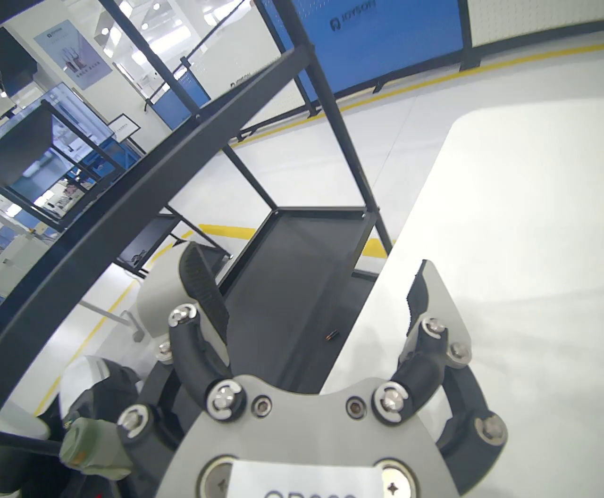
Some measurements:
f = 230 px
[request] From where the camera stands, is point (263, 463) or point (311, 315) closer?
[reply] point (263, 463)
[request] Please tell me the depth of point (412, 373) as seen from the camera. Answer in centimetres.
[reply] 7
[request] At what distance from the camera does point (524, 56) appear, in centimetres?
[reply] 127
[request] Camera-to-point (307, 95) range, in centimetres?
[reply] 216
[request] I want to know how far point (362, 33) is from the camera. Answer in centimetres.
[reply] 162
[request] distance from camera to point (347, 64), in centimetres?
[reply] 184
